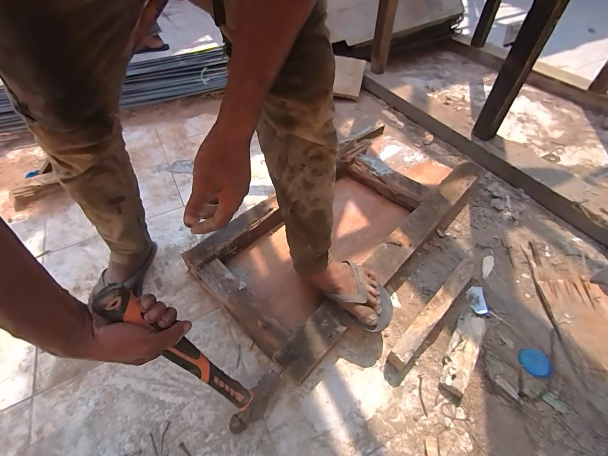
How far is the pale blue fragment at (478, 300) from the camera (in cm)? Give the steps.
Edges: (472, 286), (480, 315)
Physical size across the line of sight ~ 7.4 cm
Size in pixels = sqrt((480 - 472)**2 + (315 - 286)**2) = 30 px
Focal length ~ 290 px
Depth = focal length * physical size / size in pixels = 290 * 7.4 / 30 = 71.5 cm
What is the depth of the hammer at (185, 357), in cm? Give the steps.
Edges: (110, 284), (261, 415)
Physical size across the line of sight ~ 30.5 cm
Size in pixels = sqrt((261 - 110)**2 + (415 - 284)**2) = 200 px
Depth = focal length * physical size / size in pixels = 290 * 30.5 / 200 = 44.2 cm
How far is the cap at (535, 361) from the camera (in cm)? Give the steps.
Edges: (522, 349), (549, 376)
Physical size across the line of sight ~ 8.2 cm
Size in pixels = sqrt((549 - 522)**2 + (376 - 349)**2) = 38 px
Depth = focal length * physical size / size in pixels = 290 * 8.2 / 38 = 62.6 cm
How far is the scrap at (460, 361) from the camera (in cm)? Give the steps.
Edges: (476, 315), (448, 393)
Physical size across the line of sight ~ 17.2 cm
Size in pixels = sqrt((476 - 448)**2 + (393 - 315)**2) = 83 px
Depth = focal length * physical size / size in pixels = 290 * 17.2 / 83 = 60.1 cm
